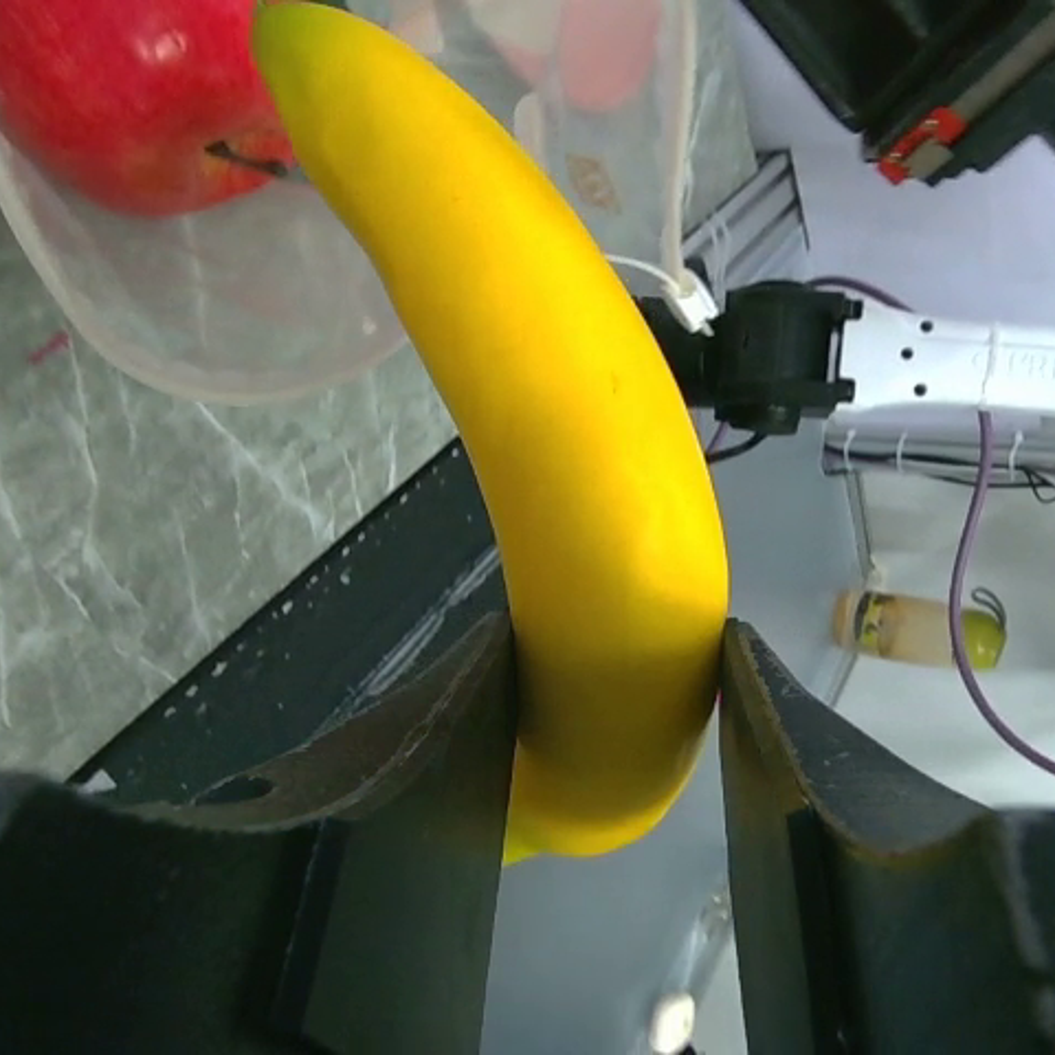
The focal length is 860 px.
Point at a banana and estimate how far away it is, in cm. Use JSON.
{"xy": [552, 418], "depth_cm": 12.3}
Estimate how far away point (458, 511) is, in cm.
46.2
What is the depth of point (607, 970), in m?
0.628
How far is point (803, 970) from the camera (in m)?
0.061
